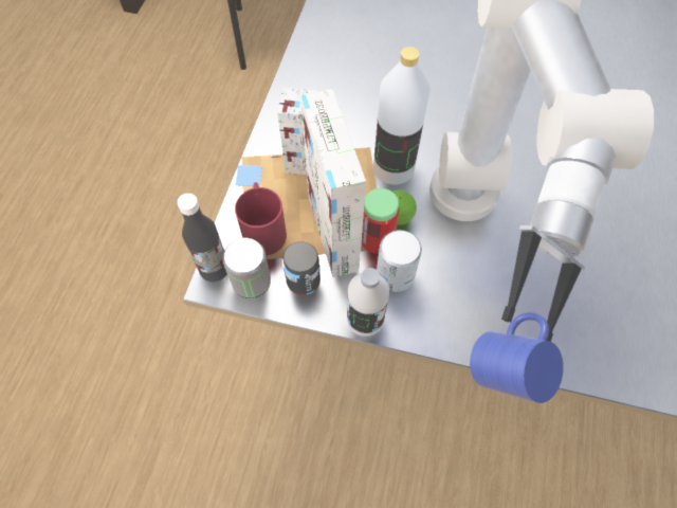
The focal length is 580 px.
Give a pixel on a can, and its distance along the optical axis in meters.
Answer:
(246,268), 0.995 meters

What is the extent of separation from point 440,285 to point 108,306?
4.380 feet

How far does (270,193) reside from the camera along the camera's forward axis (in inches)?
42.53

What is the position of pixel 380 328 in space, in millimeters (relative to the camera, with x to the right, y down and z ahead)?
(76, 135, 1053)

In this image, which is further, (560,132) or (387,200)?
(387,200)

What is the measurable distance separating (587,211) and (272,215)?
2.004 ft

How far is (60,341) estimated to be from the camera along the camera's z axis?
1.935 meters

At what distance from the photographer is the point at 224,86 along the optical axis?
248.2cm

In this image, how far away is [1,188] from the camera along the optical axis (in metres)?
2.226

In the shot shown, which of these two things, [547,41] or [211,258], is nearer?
[547,41]

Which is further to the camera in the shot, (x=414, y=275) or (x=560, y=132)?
(x=414, y=275)

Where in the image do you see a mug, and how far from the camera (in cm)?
(261,213), 115.0 cm

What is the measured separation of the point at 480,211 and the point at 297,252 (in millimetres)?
380

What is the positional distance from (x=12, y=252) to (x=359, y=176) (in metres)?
1.733

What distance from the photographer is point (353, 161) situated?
870 millimetres

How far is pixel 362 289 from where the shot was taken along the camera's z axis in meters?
0.931

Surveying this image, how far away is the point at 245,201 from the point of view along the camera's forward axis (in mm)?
1093

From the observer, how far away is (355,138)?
1272 mm

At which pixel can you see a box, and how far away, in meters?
(333,181), 0.852 meters

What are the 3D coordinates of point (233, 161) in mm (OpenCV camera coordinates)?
(-416, -366, 2292)
